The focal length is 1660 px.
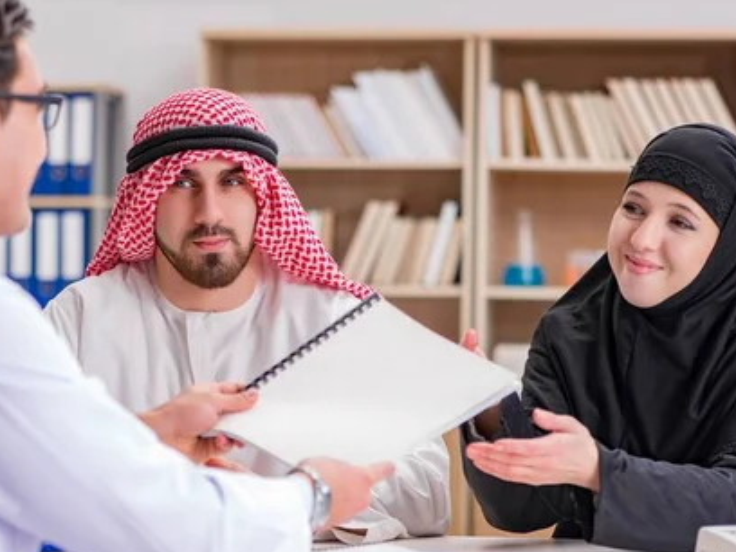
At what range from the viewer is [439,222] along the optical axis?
229 inches

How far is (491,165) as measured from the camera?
575 cm

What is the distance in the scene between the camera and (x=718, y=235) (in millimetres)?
2758

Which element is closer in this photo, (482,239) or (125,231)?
(125,231)

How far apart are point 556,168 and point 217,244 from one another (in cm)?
289

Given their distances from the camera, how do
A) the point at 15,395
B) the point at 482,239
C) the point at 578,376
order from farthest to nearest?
the point at 482,239, the point at 578,376, the point at 15,395

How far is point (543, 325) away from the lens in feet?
9.45

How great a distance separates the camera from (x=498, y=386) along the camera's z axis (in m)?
2.18

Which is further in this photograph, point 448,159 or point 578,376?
point 448,159

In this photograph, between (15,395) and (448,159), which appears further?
(448,159)

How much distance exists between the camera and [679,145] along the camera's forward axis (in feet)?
9.12

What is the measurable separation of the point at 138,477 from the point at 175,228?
1.30 metres

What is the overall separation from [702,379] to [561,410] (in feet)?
0.77

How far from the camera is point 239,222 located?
3.00 metres

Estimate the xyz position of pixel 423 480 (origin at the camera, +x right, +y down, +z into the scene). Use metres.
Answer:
(0.09, 0.34, 2.79)

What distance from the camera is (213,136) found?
3.00 meters

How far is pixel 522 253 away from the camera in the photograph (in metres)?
5.96

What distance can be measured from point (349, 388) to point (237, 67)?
3.99 metres

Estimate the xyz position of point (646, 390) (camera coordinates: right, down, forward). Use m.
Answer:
(0.46, 0.19, 2.74)

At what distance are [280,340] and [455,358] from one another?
81 cm

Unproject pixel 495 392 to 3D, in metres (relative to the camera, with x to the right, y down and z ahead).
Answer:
(0.17, 0.15, 2.17)

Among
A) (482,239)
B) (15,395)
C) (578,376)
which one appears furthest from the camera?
(482,239)

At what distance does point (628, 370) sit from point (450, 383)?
623 millimetres
